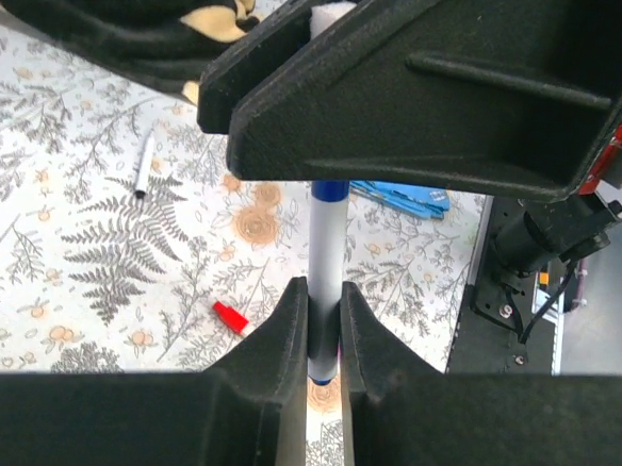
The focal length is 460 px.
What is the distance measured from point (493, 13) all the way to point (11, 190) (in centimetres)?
44.5

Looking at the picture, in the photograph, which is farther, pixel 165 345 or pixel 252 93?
pixel 165 345

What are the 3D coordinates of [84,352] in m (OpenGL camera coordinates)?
(-0.178, -0.094, -0.368)

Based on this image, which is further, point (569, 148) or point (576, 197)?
point (576, 197)

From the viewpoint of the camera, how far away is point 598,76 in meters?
0.093

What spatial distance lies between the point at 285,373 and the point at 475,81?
0.065 metres

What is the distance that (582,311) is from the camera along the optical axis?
1.769 feet

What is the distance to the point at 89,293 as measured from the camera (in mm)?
391

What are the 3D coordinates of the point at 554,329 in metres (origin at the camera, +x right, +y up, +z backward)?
(0.280, -0.111, -0.510)

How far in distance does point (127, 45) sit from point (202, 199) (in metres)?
0.192

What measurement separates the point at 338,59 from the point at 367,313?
0.194 ft

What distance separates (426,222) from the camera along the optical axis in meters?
0.536

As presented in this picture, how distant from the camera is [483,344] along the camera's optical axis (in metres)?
0.473

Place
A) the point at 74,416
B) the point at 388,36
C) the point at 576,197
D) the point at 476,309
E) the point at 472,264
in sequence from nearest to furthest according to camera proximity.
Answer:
the point at 74,416 < the point at 388,36 < the point at 576,197 < the point at 476,309 < the point at 472,264

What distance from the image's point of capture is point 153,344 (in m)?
0.386

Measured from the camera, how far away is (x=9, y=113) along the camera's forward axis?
0.450 metres

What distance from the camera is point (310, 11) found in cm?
8.6

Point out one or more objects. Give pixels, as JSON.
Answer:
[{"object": "short blue plastic cap", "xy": [329, 190]}]
